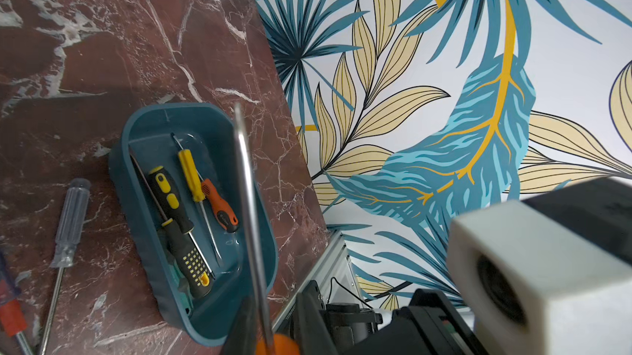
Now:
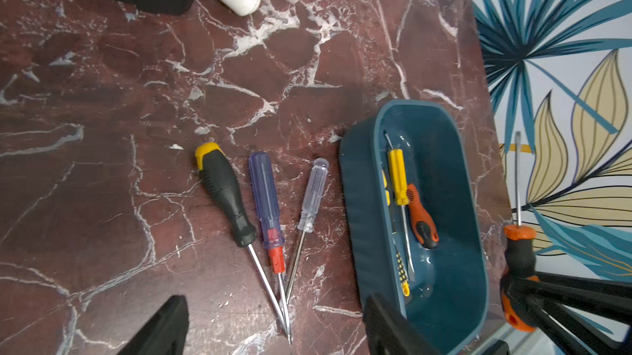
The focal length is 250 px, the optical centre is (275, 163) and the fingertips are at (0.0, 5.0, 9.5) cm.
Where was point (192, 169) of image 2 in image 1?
out of view
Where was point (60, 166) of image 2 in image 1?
out of view
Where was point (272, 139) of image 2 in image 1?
out of view
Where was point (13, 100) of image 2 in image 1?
out of view
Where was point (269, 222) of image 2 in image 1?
out of view
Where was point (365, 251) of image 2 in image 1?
[150, 264]
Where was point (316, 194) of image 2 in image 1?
[74, 221]
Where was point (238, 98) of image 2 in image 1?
out of view
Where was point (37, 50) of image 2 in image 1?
out of view
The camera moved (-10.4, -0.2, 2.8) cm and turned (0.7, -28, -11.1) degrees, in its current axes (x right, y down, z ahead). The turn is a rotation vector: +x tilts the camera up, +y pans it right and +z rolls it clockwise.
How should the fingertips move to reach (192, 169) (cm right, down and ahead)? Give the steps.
Match in image 1: out of view, so can't triangulate
Depth ≈ 21.3 cm
Right of the camera = (x - centre x) · depth / focal length = (192 - 275) · 21.3 / 250 = -7.1 cm
Down from the camera = (y - centre y) · depth / focal length = (169 - 163) · 21.3 / 250 = 0.5 cm
From the fingertips = (right, down, depth) - fingertips = (-7.1, 0.5, 21.3) - (0.0, 5.0, 9.5) = (-7.1, -4.5, 11.8) cm
Between the fingers? no
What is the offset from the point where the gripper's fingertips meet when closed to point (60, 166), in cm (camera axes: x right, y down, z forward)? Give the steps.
Match in image 1: out of view, so can't triangulate
Depth ≈ 17.1 cm
Right of the camera = (x - centre x) · depth / focal length = (60 - 275) · 17.1 / 250 = -14.7 cm
Down from the camera = (y - centre y) · depth / focal length = (166 - 163) · 17.1 / 250 = 0.2 cm
From the fingertips = (right, down, depth) - fingertips = (-14.7, 0.2, 17.1) - (0.0, 5.0, 9.5) = (-14.7, -4.8, 7.6) cm
Between the fingers? no
